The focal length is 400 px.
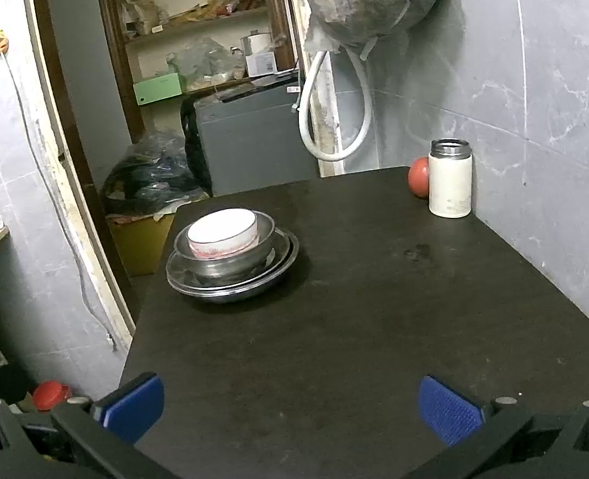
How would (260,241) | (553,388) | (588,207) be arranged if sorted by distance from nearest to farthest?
(553,388) < (588,207) < (260,241)

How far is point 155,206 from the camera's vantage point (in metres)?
1.878

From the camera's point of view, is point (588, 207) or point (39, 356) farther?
point (39, 356)

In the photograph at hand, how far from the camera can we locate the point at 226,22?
2.192 metres

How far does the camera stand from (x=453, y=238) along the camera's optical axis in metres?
0.515

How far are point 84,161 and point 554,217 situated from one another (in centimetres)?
119.0

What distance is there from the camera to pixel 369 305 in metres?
0.417

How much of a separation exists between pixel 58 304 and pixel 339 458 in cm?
116.6

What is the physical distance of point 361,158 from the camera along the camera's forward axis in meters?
1.070

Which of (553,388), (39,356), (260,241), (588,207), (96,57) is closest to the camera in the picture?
(553,388)

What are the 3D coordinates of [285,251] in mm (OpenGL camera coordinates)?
(-11, -15, -487)

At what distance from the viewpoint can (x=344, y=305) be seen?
0.424m

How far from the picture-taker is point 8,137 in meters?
0.879

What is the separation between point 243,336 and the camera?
40.1 cm

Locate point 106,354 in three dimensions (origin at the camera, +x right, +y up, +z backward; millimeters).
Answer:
(-646, -383, -1225)

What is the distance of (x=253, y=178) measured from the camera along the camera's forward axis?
1.450m

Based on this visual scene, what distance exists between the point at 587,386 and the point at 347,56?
883 mm

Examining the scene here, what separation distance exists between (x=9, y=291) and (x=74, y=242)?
32.0 cm

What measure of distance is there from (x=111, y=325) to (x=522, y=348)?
3.932 feet

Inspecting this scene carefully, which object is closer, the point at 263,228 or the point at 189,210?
the point at 263,228

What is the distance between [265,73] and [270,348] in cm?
213.9

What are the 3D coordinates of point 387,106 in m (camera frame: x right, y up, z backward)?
(0.214, 0.313, -0.885)

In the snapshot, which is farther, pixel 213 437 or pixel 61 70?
pixel 61 70
